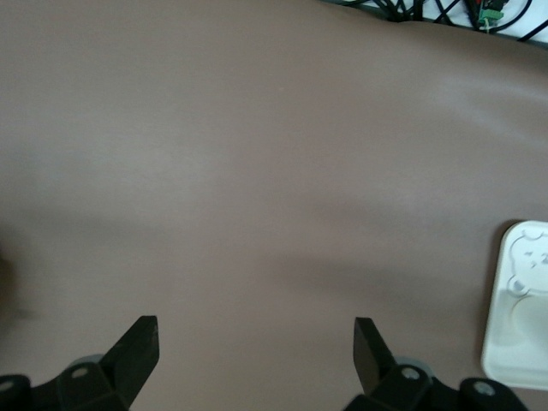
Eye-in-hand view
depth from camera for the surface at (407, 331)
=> 440 millimeters
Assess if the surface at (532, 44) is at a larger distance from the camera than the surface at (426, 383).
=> Yes
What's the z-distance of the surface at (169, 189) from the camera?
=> 417 millimeters
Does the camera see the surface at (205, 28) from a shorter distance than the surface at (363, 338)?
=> No
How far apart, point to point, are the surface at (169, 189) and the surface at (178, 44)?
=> 179 millimeters
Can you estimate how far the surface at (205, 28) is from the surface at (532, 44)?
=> 420 millimeters
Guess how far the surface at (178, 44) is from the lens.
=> 406 millimeters
